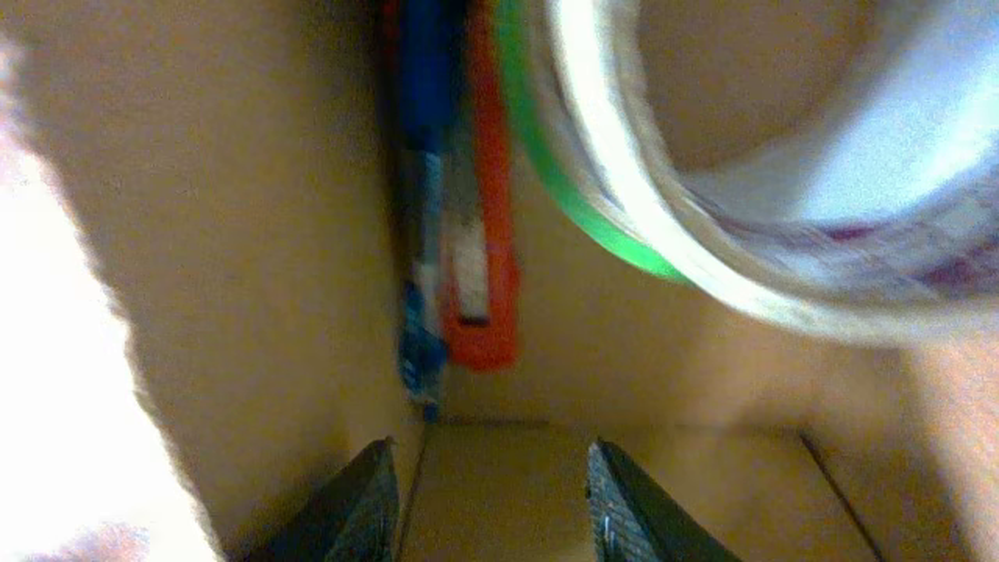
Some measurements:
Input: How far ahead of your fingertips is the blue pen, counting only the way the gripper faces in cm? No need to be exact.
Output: 5 cm
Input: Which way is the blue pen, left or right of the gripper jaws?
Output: Left
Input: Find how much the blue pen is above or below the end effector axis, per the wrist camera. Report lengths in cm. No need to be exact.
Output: 7 cm up
